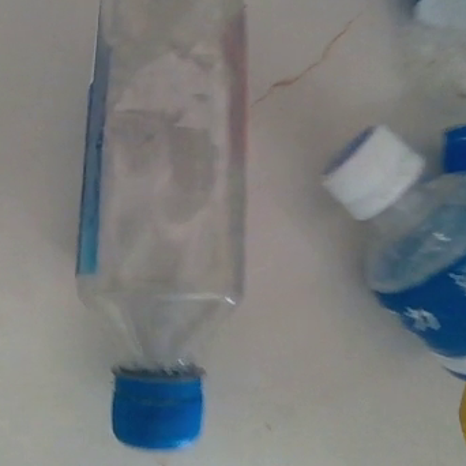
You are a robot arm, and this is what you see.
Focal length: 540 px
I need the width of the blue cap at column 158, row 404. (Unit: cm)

Around 2.9 cm

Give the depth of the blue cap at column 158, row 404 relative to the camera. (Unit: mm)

Around 167 mm

